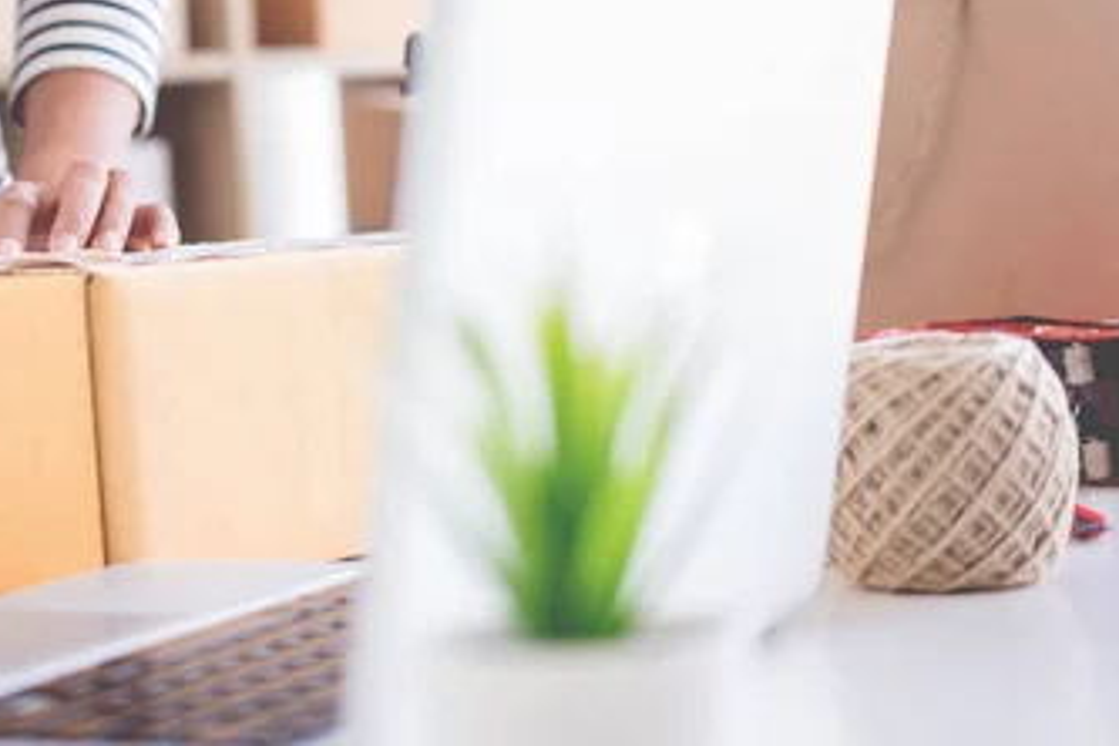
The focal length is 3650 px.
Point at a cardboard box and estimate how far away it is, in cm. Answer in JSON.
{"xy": [48, 415], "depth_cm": 126.8}
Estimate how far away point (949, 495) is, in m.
1.246
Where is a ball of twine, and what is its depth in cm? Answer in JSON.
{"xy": [952, 465], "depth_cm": 123.9}
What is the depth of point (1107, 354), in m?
1.443
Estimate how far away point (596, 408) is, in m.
0.868
